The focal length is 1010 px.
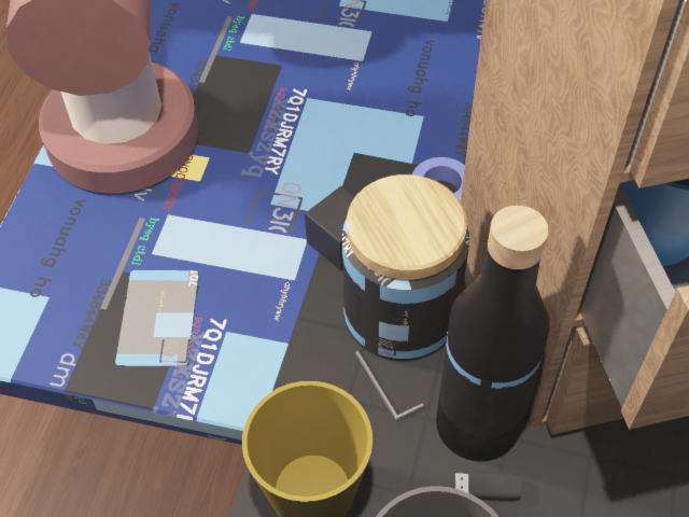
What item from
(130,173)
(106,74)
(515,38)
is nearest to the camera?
(515,38)

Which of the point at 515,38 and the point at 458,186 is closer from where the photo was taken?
the point at 515,38

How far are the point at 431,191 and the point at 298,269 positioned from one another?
6.09 inches

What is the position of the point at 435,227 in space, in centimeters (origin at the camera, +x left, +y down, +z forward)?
(-6.1, -2.1, 67.3)

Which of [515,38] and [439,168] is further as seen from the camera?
[439,168]

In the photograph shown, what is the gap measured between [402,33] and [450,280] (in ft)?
1.174

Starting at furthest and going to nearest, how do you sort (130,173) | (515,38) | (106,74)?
(130,173) > (106,74) > (515,38)

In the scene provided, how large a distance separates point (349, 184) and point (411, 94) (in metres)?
0.120

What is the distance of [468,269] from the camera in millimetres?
797

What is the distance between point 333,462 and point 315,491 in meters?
0.024

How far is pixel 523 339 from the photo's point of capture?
0.582 m

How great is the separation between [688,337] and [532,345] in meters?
0.121

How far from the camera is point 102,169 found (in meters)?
0.820

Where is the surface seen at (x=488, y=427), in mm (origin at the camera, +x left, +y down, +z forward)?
(-94, 110, 658)

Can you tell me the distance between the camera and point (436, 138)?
0.878 m

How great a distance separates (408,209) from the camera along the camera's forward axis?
2.239 feet

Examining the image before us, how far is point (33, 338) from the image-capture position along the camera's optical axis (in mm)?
766

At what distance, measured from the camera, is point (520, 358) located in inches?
23.19

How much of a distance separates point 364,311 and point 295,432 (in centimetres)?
9.8

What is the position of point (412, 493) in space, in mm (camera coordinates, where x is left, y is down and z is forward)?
(-39, 136, 582)

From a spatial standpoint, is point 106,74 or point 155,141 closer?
point 106,74

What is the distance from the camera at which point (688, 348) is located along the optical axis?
0.490 m

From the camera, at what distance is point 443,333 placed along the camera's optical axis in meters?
0.735
